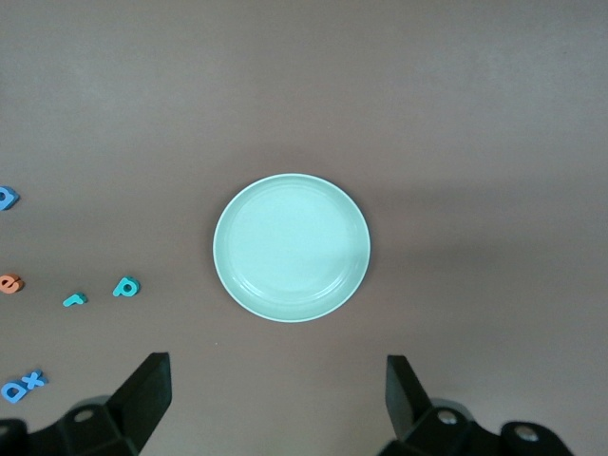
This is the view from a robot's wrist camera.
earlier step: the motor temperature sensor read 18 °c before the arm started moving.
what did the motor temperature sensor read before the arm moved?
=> it read 18 °c.
Compute the depth of the green plate at pixel 292,247 in camera coordinates.
=> 491 mm
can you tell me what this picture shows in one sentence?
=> a mint green plate sits on a plain greyish surface with a few colorful letter-shaped pieces off to the left and two black gripper fingers at the bottom edge.
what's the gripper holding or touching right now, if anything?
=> nothing
Identify whichever of the spot at pixel 423,332 and the spot at pixel 238,125 lies farther from the camera.
=> the spot at pixel 423,332
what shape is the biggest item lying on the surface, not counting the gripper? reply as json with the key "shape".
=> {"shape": "round"}
